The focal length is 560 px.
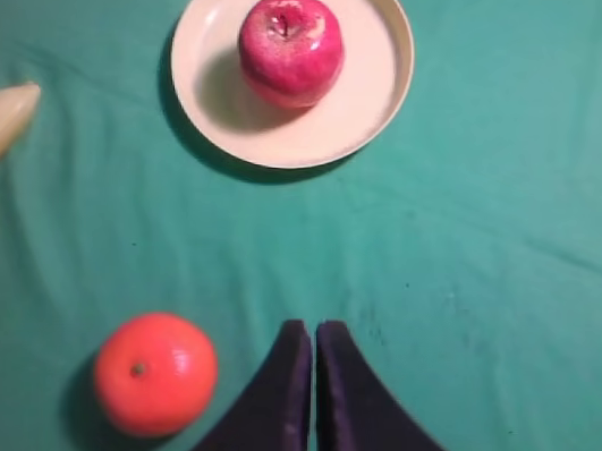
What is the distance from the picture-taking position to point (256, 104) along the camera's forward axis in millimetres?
432

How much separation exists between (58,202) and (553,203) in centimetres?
36.5

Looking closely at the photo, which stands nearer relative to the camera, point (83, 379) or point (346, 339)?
point (346, 339)

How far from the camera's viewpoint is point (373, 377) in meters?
0.094

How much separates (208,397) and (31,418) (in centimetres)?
12.8

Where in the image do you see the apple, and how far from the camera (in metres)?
[290,49], 0.362 metres

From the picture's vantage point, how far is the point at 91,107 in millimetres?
435

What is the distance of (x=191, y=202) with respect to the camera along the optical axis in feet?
1.363

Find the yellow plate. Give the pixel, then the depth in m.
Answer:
(370,91), 0.437 m

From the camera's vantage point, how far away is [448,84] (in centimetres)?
44.1

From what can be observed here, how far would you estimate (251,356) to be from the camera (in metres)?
0.383

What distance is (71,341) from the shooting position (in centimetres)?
39.1

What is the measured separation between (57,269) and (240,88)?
0.189 metres

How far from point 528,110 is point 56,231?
0.367 m

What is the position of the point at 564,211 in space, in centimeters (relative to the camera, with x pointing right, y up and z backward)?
(19.4, 1.1, -41.2)

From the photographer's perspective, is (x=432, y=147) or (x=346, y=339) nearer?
(x=346, y=339)

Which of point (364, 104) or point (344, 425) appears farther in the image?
point (364, 104)

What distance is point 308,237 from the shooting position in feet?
1.341

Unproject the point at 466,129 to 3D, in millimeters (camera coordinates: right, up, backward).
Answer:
(129, 75, -432)
